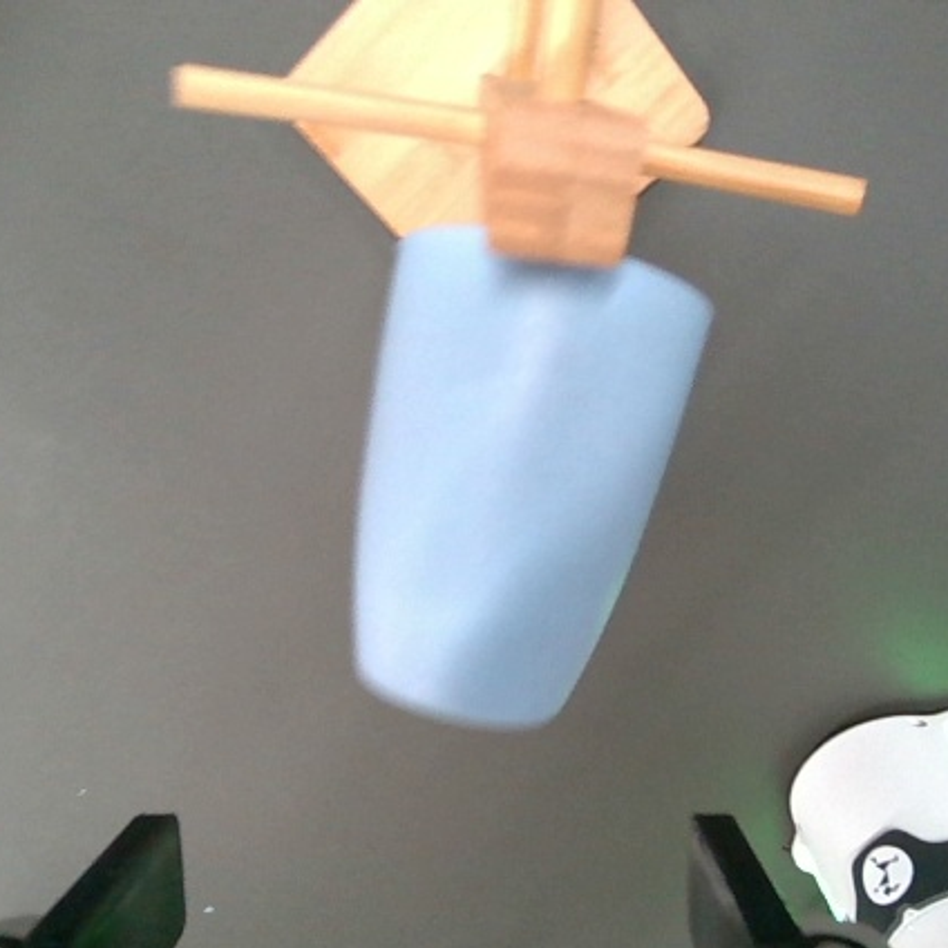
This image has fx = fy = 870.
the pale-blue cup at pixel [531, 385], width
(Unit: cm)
Approx. 6.5 cm

